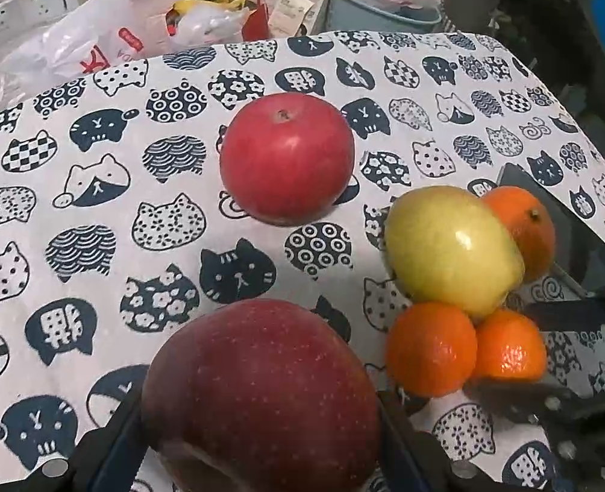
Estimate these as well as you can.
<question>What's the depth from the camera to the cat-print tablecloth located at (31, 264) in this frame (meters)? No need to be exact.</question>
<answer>0.16m</answer>
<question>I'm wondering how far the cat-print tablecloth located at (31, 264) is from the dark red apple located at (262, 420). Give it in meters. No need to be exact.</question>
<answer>0.16m</answer>
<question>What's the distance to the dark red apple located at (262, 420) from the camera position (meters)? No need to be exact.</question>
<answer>0.07m</answer>
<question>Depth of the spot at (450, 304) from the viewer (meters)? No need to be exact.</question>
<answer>0.17m</answer>
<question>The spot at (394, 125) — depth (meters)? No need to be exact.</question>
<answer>0.28m</answer>
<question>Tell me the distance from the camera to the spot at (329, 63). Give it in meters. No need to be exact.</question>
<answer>0.28m</answer>
